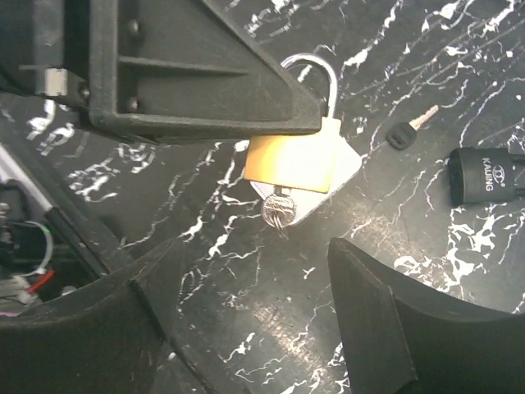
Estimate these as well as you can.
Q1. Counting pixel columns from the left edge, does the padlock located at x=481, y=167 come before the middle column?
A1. no

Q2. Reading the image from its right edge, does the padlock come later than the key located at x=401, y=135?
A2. no

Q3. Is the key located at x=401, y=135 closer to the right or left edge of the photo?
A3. right

